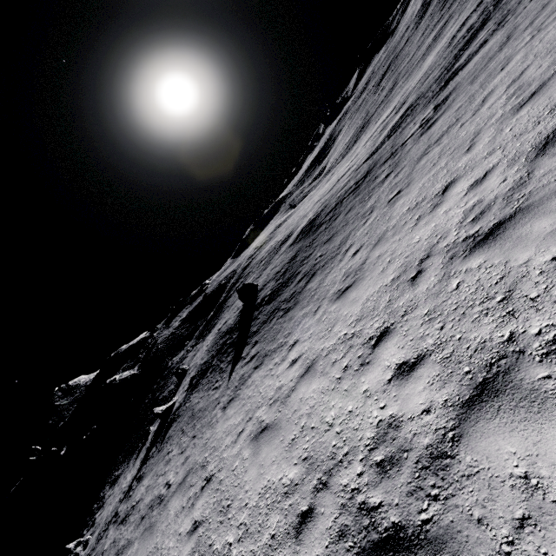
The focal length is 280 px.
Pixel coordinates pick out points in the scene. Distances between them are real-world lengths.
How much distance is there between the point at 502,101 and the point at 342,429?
853 cm

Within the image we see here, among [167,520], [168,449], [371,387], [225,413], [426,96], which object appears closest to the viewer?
[371,387]

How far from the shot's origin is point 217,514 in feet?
17.9

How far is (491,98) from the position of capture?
764 centimetres

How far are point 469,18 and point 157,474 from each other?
3087cm

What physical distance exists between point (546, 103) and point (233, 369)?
12463mm

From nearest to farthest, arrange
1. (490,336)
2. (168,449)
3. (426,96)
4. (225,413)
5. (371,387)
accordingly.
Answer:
(490,336) < (371,387) < (225,413) < (168,449) < (426,96)

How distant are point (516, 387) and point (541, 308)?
2.86ft

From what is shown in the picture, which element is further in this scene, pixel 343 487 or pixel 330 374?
pixel 330 374

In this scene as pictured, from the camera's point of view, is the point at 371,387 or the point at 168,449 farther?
the point at 168,449

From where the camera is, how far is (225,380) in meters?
12.3

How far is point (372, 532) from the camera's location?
8.83 feet

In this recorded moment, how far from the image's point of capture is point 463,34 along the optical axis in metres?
16.7

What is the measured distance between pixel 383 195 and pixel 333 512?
1010 cm

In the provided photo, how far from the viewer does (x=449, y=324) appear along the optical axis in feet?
12.1

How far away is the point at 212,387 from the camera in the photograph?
1337 cm

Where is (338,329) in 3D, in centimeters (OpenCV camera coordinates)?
(143, 122, 656)

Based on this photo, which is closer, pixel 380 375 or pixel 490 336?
pixel 490 336

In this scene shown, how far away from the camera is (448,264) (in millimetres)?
4543

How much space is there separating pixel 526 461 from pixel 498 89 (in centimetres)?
961

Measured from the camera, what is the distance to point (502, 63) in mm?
8625

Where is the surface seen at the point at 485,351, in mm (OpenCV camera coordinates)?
(2200, 779, 2951)

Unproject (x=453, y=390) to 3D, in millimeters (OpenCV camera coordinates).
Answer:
(1871, 1202, 2971)
